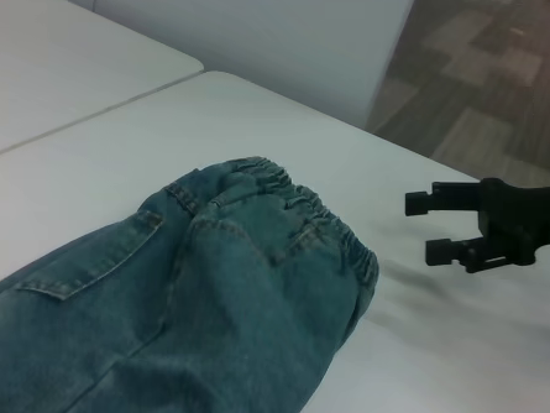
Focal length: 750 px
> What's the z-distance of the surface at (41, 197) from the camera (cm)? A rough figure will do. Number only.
55
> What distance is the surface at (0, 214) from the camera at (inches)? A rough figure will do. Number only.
21
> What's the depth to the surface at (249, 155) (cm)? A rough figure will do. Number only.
72
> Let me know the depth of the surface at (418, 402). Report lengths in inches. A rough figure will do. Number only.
19
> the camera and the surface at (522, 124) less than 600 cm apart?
Yes.
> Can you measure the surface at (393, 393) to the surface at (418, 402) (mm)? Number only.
16
